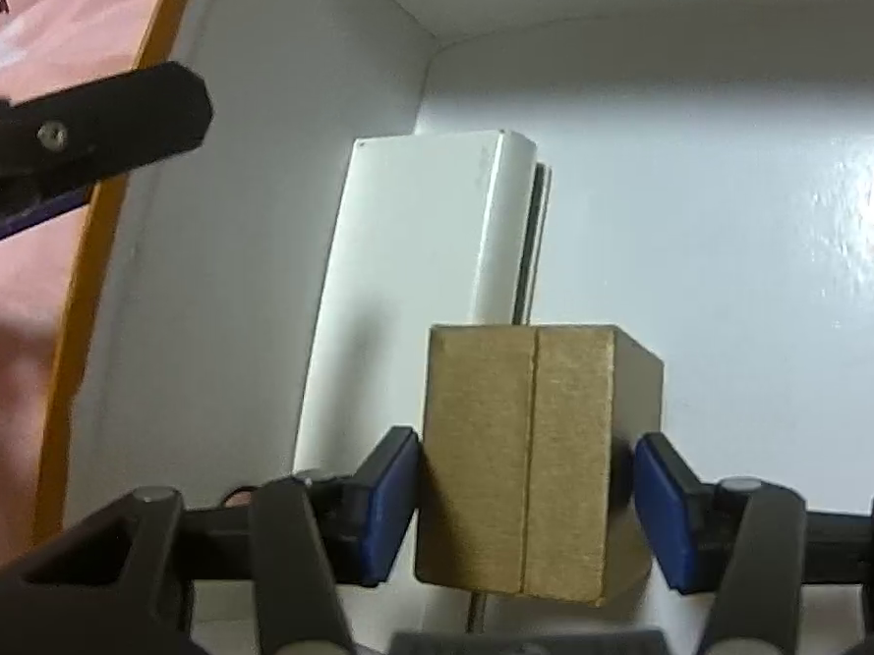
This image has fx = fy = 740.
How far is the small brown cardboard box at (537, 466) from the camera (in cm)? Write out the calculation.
Real size ~ 5.2 cm
Edge pixels: (527, 599), (549, 325)
Size in the image = sqrt((549 - 527)**2 + (599 - 325)**2) = 275 px
Depth = focal length * real size / size in the image = 740 * 5.2 / 275 = 14.0 cm
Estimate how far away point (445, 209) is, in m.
0.212
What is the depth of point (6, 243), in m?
0.205
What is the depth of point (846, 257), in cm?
18.4
